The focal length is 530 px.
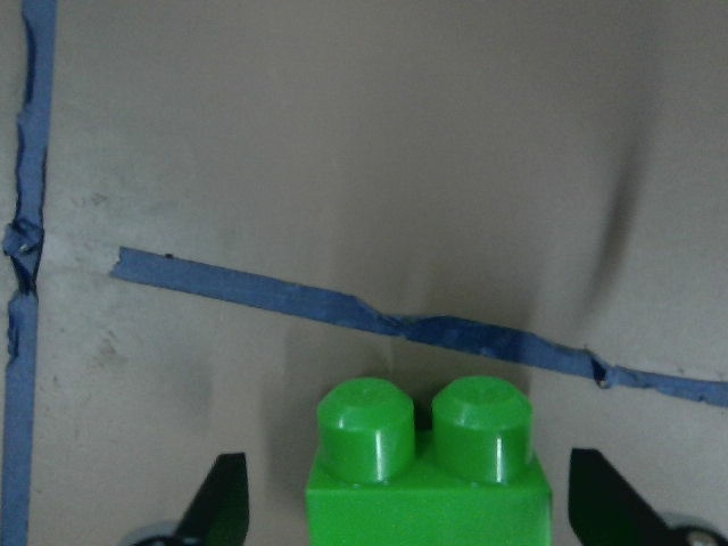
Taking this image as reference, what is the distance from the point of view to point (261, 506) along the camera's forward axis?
0.174m

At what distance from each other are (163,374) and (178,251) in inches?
1.59

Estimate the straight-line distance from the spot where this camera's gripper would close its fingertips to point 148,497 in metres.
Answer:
0.089

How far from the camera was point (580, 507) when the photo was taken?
138 millimetres

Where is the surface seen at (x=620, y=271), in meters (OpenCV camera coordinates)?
(0.070, 0.001, 0.148)

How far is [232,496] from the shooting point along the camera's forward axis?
0.130 m

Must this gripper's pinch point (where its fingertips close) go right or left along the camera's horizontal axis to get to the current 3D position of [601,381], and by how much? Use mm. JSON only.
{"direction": "right", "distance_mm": 57}

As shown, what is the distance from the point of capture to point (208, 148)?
14.9 cm

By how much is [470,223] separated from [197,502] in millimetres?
98

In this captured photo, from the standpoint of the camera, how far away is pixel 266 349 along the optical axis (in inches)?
6.34

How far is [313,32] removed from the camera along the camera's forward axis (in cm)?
14.0

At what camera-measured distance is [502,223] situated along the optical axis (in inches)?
5.80

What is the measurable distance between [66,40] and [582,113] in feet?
0.468

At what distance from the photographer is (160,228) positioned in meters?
0.155

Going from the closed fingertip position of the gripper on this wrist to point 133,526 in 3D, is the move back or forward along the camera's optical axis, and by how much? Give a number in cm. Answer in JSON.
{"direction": "forward", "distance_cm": 1.9}

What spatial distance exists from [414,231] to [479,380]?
0.150ft

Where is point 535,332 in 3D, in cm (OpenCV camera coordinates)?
(4.8, 1.8, 15.4)

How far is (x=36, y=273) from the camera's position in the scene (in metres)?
0.161

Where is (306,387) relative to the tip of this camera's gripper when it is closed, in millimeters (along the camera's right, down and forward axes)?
(-31, -24, 3)

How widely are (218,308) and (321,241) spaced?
3.8cm

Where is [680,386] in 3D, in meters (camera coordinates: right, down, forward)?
(0.091, 0.034, 0.154)

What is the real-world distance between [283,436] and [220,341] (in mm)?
36
